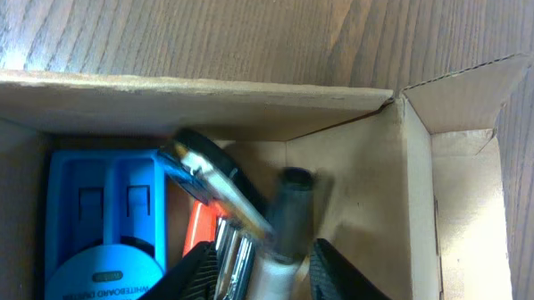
Operator: What is the projected distance from the fingertips to the blue case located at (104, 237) along the approach direction?
Robot: ~3.5 centimeters
Operator: Should the hand be moved left or right to match up with the dark-capped pen?
Robot: Right
Operator: The blue case: left or right of the hand?
Robot: Left
Operator: Report the distance the dark-capped pen lies ahead of the fingertips along the gripper's heading.
Robot: ~3.5 centimeters
